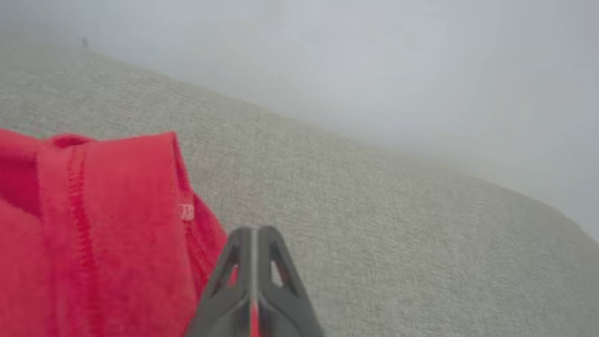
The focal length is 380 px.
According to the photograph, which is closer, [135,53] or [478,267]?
[478,267]

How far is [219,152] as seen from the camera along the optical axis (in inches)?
8.30

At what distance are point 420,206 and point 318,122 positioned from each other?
8.18 inches

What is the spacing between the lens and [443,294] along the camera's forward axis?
0.20 m

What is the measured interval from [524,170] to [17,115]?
49.8 cm

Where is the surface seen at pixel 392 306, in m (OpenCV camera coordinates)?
(0.046, 0.068, 0.182)

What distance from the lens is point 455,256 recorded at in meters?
0.23

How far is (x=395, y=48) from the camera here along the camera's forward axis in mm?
378

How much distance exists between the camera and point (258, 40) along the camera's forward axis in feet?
1.24

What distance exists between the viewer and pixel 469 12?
0.35 m

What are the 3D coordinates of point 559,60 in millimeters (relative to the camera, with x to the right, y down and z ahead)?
(238, -97, 378)

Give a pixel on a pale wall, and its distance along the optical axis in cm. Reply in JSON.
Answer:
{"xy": [393, 14], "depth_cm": 35.7}

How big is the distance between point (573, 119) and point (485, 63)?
0.13 m

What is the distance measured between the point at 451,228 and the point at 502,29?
209 mm

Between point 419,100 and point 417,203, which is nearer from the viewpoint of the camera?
point 417,203

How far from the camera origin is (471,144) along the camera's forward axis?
449 mm

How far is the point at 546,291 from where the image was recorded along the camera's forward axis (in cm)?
24.7
